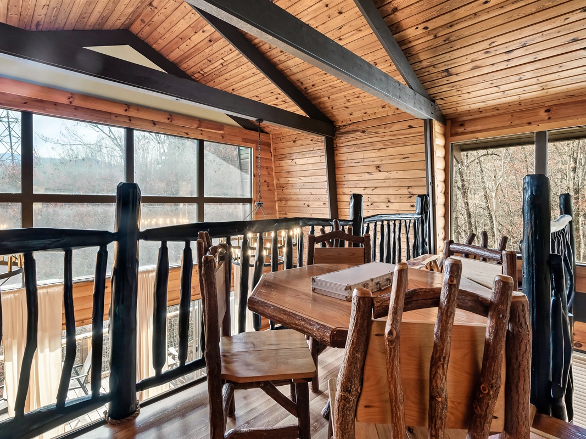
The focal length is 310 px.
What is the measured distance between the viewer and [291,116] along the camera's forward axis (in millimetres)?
4871

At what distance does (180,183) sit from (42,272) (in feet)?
7.89

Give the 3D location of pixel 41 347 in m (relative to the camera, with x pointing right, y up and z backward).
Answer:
(-3.18, -1.62, -3.91)

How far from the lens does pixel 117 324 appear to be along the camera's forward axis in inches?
61.2

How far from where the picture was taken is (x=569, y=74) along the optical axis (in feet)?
10.9

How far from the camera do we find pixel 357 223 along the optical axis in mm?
3339

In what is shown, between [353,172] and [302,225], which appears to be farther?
[353,172]

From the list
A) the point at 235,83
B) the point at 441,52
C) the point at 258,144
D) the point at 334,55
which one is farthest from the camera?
the point at 258,144

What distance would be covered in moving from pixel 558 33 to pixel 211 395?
4.10 meters

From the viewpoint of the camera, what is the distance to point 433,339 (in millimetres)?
793

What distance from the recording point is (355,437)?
0.89m

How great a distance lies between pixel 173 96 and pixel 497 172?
14.0 feet

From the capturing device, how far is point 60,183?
4382mm

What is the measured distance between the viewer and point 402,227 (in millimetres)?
5189

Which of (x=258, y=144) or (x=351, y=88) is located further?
(x=258, y=144)

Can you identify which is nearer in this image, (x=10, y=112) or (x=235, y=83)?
(x=10, y=112)

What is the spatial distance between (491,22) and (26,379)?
14.3ft

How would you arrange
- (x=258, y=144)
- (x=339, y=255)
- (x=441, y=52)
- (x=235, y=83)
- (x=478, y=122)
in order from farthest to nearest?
(x=258, y=144)
(x=235, y=83)
(x=478, y=122)
(x=441, y=52)
(x=339, y=255)

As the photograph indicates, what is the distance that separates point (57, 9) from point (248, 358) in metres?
4.54

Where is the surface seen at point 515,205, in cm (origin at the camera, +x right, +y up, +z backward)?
(288, 18, -410)

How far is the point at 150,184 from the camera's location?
5.23 meters

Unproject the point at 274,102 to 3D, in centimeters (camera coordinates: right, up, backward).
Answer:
(-32, 205, -548)

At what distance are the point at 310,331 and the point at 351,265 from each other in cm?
112
